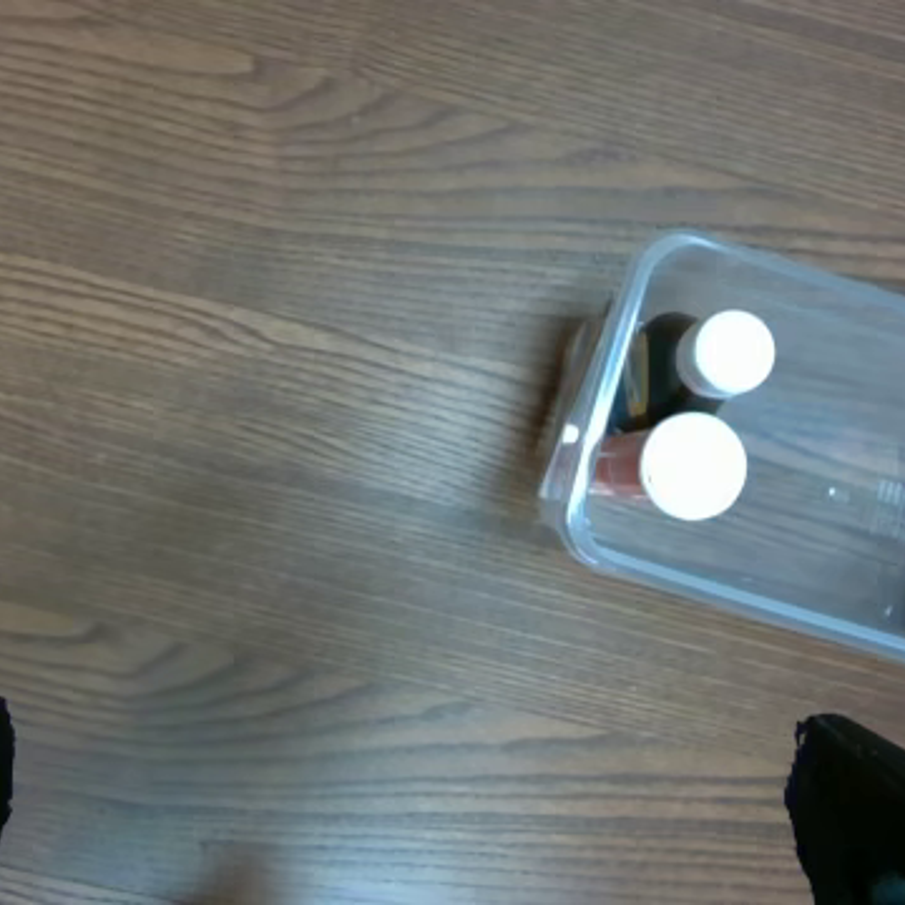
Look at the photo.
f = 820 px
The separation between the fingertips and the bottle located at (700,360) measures 23.0 cm.
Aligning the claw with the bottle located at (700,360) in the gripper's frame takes 10.7 cm to the right and 2.5 cm down.
